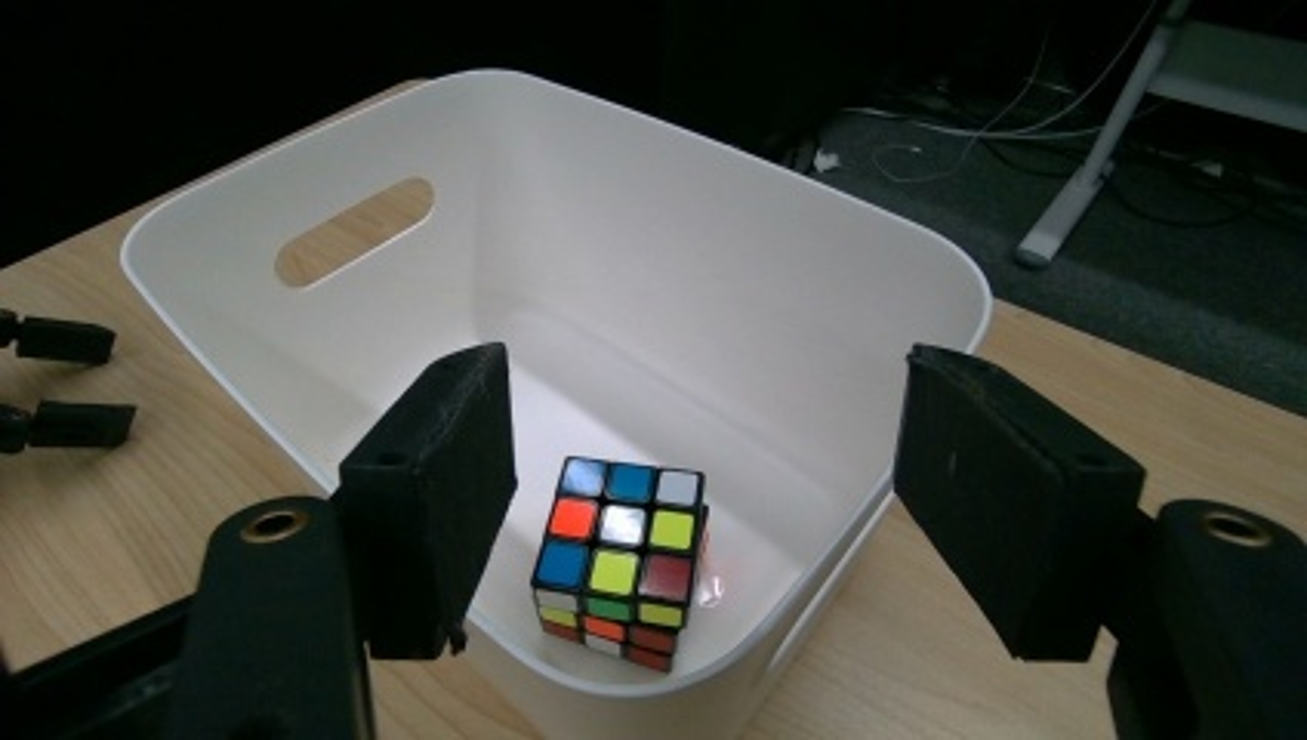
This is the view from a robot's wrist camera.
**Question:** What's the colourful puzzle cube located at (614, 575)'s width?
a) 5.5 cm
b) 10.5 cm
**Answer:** a)

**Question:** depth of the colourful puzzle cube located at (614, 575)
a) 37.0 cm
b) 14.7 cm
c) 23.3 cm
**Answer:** c)

